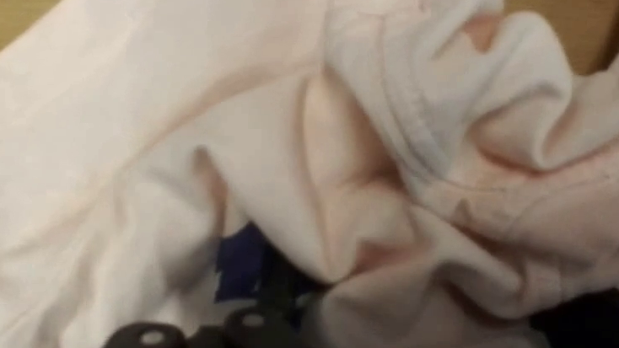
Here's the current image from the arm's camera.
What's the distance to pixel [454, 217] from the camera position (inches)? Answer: 5.0 in
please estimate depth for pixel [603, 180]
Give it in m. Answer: 0.124 m
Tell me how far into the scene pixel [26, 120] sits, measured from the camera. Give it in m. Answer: 0.150 m
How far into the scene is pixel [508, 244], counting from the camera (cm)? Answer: 12.6 cm
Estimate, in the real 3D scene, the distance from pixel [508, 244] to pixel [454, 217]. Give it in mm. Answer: 12 mm
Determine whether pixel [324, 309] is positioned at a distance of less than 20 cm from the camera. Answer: yes
